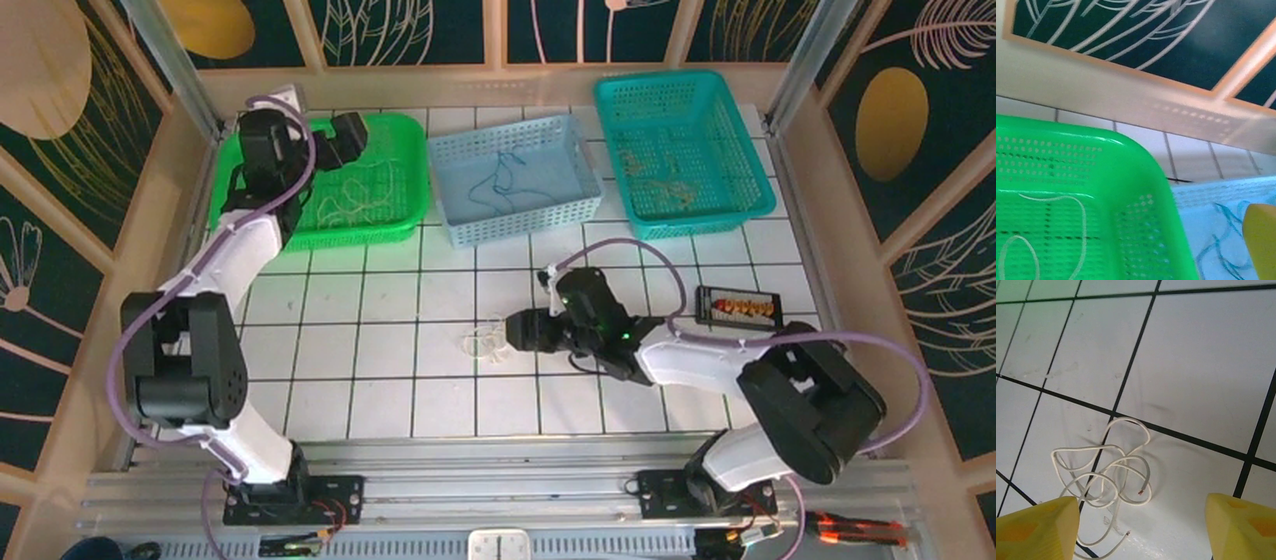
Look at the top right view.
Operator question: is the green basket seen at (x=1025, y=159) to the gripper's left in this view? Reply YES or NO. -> YES.
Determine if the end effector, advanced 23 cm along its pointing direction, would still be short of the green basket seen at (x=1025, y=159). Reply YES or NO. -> NO.
